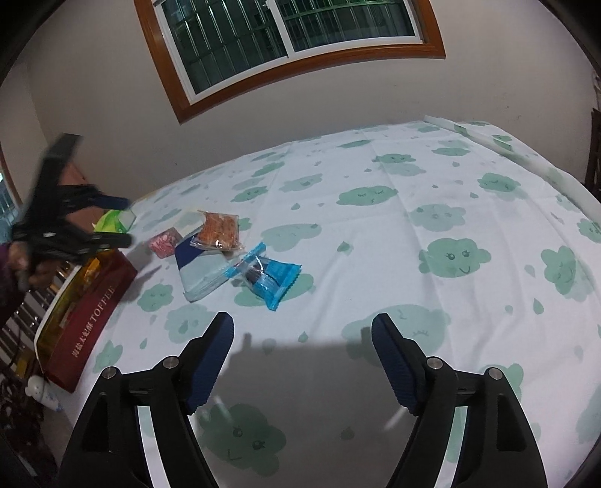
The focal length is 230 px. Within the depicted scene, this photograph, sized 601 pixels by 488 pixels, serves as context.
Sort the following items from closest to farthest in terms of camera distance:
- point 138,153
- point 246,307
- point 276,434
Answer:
point 276,434 < point 246,307 < point 138,153

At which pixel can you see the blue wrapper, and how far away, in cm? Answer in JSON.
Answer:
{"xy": [269, 276], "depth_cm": 18.2}

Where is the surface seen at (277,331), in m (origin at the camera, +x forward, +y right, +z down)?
(0.162, -0.018, 0.057)

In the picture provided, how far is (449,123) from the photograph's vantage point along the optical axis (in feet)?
1.248

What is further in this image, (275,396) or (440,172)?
(440,172)

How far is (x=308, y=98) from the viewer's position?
98.9 centimetres

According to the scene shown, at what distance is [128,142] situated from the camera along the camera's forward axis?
1266mm

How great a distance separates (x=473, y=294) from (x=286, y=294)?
0.478 feet

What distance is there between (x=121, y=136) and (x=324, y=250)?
1.979m

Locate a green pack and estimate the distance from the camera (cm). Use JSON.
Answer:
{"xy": [114, 222], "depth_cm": 45.9}

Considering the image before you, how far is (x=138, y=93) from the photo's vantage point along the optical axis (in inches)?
38.68

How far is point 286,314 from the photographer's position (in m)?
0.172

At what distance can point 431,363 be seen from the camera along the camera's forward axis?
0.069 meters

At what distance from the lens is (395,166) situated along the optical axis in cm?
30.1

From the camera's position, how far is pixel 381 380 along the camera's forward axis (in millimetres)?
114

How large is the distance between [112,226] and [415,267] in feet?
2.192

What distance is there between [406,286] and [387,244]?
0.161ft

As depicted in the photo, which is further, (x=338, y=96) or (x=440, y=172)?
(x=338, y=96)

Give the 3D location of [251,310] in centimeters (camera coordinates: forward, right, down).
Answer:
(18.4, -4.1, 4.7)
